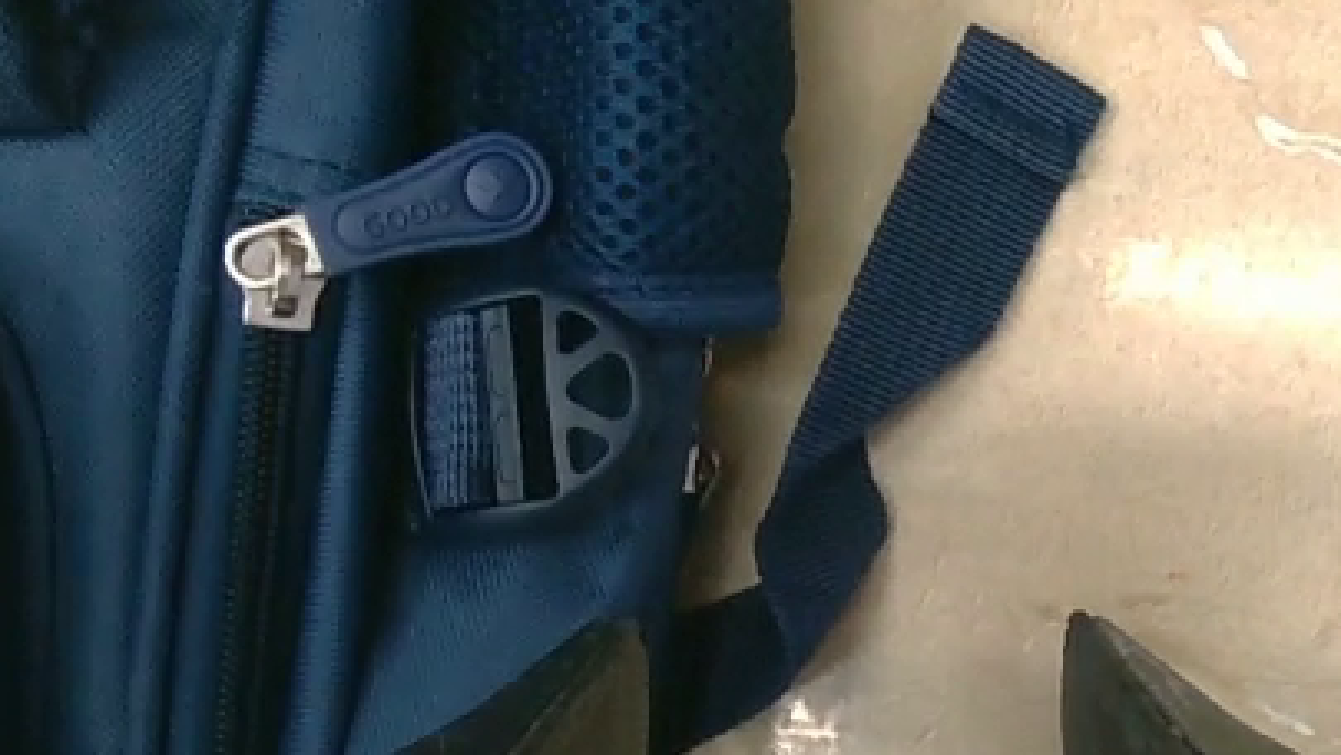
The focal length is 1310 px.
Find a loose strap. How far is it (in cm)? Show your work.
Location: (918, 306)
Endpoints: (698, 743), (1042, 59)
Apparent size = sqrt((1042 - 698)^2 + (743 - 59)^2) = 766 px
Physical size ≈ 11.9 cm
Depth = focal length * physical size / apparent size = 1310 * 11.9 / 766 = 20.4 cm
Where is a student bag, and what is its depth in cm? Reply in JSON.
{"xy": [140, 405], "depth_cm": 15.7}
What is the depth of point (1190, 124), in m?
0.194
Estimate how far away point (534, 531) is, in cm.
17.2
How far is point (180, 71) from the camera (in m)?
0.155
